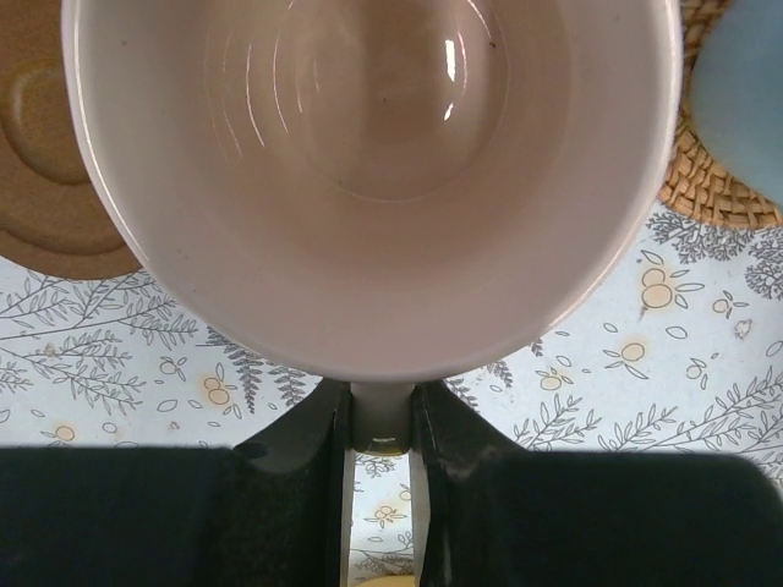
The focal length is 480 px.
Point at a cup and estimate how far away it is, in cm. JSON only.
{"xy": [382, 188], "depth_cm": 15.3}
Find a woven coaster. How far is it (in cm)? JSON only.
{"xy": [700, 188], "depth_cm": 15.9}
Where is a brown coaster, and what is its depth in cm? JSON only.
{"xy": [58, 231], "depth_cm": 17.1}
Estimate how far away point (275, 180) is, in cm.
12.3
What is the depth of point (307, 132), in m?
0.141
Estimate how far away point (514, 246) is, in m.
0.110
